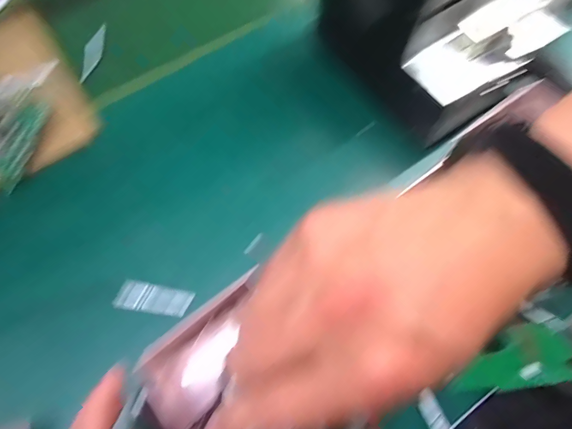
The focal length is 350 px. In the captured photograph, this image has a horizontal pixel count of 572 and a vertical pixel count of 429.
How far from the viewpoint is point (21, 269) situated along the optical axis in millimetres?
313

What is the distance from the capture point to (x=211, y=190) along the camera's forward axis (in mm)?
413

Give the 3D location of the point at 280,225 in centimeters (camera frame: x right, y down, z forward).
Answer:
(-0.7, 1.3, 42.2)

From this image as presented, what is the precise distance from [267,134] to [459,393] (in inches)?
12.73

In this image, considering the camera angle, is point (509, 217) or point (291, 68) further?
point (291, 68)

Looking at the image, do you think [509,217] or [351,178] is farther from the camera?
[351,178]

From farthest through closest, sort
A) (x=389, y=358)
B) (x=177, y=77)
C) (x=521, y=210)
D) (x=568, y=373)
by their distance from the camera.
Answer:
(x=177, y=77)
(x=568, y=373)
(x=521, y=210)
(x=389, y=358)

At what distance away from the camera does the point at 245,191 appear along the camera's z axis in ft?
1.385

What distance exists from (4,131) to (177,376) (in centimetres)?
29.2

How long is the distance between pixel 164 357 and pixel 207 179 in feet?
0.733

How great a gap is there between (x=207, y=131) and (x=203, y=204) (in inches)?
3.50

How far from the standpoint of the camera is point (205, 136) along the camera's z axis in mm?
416

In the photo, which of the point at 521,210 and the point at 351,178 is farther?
the point at 351,178

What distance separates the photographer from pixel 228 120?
1.372 ft

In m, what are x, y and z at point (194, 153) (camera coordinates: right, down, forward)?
(-0.109, -0.072, 0.412)

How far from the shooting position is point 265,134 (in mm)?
425

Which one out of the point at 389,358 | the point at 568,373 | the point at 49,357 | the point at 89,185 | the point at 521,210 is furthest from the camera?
the point at 89,185

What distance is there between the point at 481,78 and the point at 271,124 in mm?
226

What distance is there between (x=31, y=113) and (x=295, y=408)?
38.4 centimetres

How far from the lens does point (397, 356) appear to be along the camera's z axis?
0.369 feet

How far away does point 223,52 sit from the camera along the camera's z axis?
40.0 cm

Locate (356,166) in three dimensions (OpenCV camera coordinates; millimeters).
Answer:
(84, -57, 409)

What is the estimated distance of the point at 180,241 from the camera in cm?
38.2
